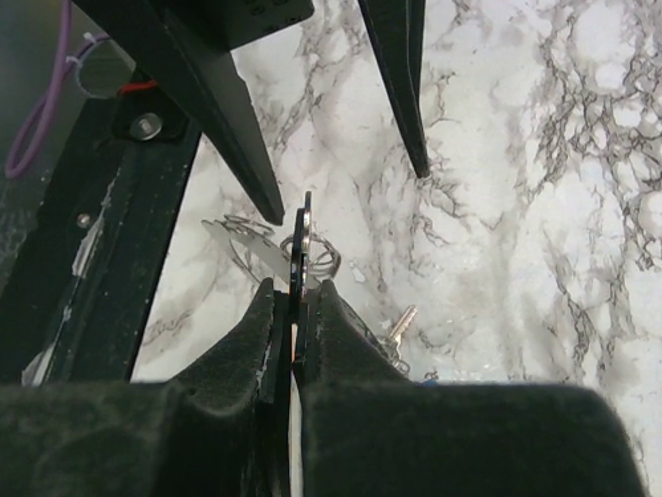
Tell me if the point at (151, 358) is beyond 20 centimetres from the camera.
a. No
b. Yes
b
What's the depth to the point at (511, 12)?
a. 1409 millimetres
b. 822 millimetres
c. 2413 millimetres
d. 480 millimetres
d
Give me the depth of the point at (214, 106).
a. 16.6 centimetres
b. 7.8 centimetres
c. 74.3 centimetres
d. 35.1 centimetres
a
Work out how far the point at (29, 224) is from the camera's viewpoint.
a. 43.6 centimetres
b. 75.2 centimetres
a
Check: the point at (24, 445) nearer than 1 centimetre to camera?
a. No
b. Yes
a
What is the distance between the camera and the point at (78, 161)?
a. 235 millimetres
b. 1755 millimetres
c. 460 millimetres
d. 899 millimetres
c
